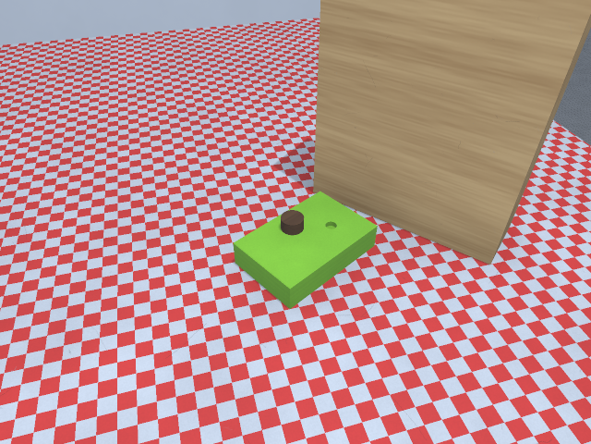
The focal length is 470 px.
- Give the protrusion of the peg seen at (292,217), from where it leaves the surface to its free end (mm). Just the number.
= 8
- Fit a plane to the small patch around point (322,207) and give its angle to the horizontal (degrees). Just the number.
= 0
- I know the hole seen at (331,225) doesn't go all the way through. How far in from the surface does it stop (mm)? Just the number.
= 3
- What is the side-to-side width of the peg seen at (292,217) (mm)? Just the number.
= 14
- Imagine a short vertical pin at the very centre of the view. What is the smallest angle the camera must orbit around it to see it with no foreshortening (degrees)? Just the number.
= 41
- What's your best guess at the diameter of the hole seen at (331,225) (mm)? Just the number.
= 7
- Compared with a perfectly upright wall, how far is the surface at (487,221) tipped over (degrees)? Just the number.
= 0
